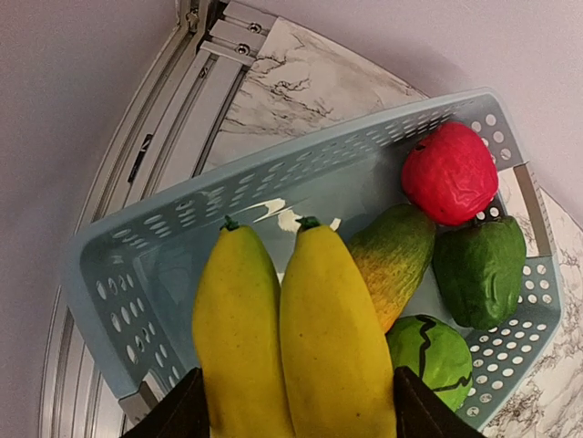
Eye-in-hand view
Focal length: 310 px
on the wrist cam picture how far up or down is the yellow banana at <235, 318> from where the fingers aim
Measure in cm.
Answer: 2.6 centimeters up
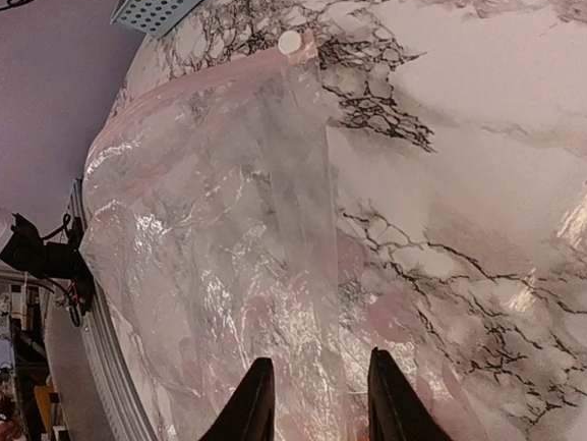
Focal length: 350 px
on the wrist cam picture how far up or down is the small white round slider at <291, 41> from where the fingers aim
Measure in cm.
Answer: 8.3 centimeters up
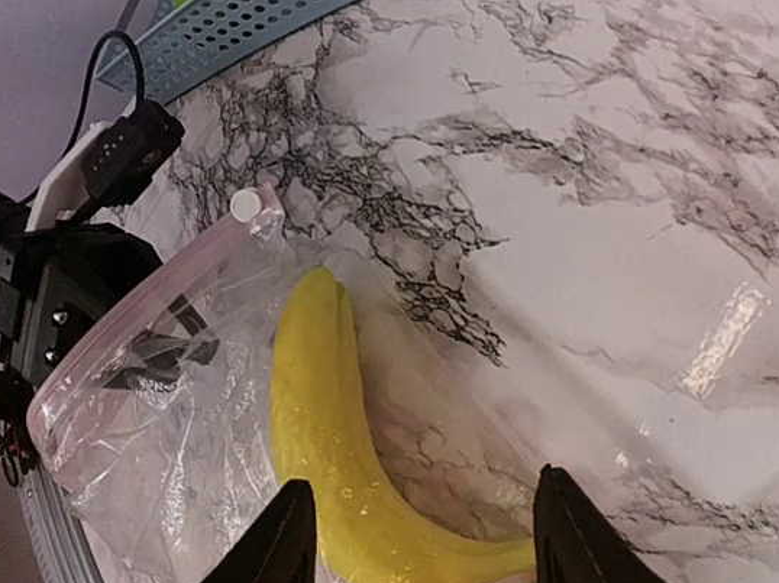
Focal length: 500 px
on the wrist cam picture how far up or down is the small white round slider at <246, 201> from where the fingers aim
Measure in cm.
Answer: 1.0 centimeters up
